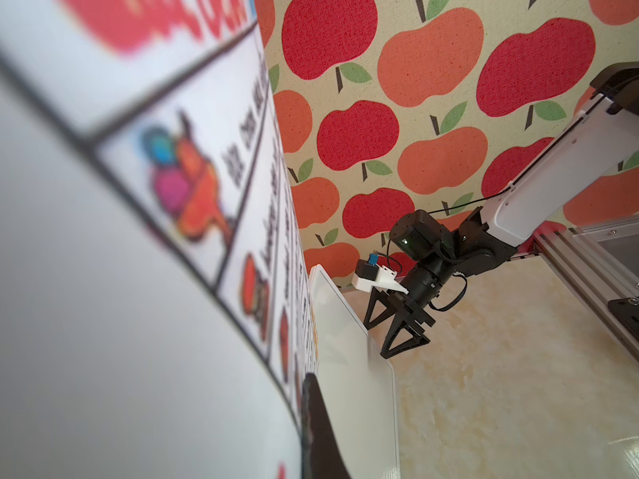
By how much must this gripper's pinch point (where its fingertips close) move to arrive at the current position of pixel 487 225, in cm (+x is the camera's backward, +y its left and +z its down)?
(-29.7, -24.0, -6.8)

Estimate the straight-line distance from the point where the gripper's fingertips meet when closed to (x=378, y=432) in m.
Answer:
0.413

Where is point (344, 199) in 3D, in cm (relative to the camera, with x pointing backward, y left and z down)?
(-71.0, -6.4, -9.9)

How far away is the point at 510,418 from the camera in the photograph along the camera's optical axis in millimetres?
468

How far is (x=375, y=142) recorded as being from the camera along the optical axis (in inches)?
24.51

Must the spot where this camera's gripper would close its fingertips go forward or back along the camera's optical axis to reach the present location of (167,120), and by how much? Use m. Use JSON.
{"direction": "back", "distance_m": 0.055}

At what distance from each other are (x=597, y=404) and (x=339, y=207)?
0.564 meters

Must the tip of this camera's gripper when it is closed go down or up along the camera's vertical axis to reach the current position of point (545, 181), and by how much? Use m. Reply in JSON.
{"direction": "up", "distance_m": 0.116}

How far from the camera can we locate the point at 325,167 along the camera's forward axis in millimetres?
667

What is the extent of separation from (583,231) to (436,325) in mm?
423

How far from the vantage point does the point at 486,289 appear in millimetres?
662

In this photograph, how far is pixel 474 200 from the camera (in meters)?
0.682

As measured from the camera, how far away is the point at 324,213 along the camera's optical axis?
737mm

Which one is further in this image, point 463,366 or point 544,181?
point 463,366

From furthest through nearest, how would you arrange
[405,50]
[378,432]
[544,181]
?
[405,50] > [378,432] > [544,181]

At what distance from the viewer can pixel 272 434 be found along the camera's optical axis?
61 millimetres

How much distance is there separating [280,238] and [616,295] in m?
0.761

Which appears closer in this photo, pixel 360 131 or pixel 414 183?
pixel 360 131

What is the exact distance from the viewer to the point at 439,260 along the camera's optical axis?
43.2 centimetres

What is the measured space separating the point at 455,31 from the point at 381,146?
0.739ft

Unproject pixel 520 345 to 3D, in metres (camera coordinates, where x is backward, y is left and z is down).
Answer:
(-0.546, -0.384, 0.191)

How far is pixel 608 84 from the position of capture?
0.296 m

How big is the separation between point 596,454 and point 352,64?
0.705 metres

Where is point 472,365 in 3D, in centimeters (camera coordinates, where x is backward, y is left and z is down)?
(-54.7, -29.5, 22.8)

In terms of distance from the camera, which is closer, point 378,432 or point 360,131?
point 378,432

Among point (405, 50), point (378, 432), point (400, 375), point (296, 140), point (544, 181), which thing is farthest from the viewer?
point (296, 140)

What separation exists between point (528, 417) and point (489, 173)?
45.3 cm
